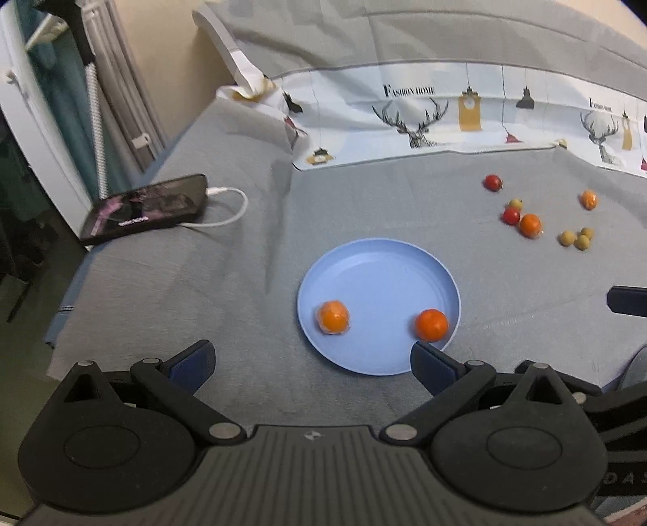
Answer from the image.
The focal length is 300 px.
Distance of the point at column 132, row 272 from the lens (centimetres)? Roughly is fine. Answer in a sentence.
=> The point at column 132, row 272 has a depth from the camera of 24 centimetres.
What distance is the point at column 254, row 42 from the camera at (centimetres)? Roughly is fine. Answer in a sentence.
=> The point at column 254, row 42 appears at a camera distance of 52 centimetres.
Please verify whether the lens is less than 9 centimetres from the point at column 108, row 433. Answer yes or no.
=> Yes
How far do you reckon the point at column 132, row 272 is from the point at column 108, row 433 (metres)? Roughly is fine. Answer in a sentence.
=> Measured in 3D, the distance from the point at column 132, row 272 to the point at column 108, row 433 is 0.23 metres.
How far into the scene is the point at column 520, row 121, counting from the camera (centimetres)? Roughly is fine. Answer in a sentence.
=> The distance from the camera to the point at column 520, row 121 is 57 centimetres.
